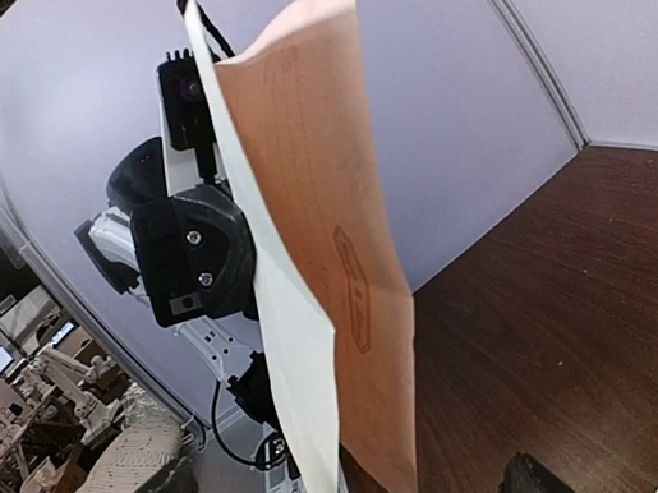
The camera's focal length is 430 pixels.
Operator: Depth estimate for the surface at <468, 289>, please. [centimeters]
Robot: 66.3
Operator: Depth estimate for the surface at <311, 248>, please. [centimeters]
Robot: 11.0
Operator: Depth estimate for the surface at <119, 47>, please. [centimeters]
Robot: 64.5
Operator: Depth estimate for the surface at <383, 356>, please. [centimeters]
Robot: 9.7
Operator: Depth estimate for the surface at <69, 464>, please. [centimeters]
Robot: 248.9
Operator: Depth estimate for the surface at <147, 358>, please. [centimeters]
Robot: 77.9
